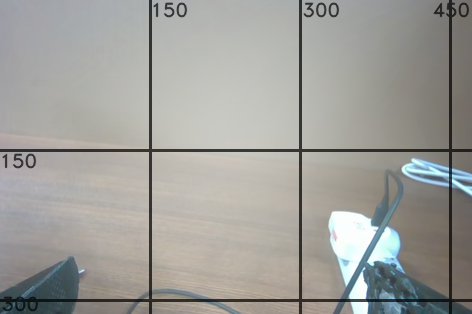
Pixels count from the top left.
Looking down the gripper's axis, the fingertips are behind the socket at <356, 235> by 20 cm.
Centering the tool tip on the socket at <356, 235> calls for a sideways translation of 14 cm to the right.
